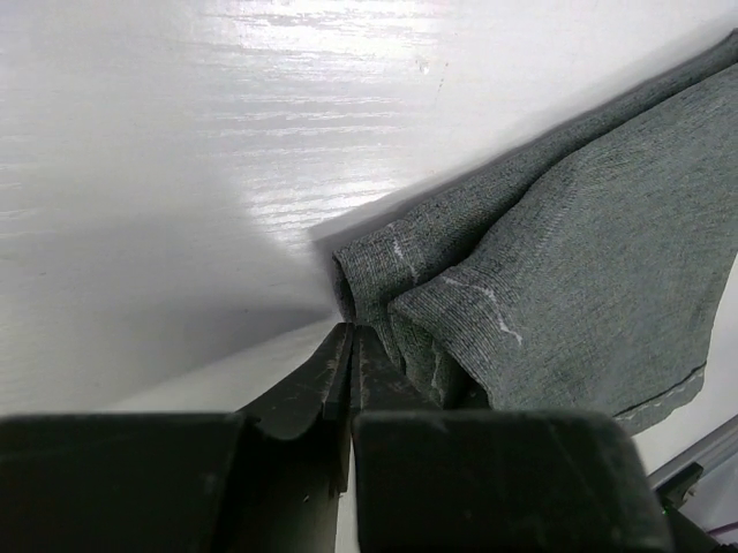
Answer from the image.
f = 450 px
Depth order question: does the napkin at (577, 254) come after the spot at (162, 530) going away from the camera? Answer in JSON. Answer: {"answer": true}
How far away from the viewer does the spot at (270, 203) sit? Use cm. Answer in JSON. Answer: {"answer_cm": 12.6}
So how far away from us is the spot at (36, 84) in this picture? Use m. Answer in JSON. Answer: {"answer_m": 0.090}
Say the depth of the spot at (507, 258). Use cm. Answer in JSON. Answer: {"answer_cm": 14.7}
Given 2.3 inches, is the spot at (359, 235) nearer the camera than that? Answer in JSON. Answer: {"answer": false}
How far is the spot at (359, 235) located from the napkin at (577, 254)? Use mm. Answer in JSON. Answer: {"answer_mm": 100}
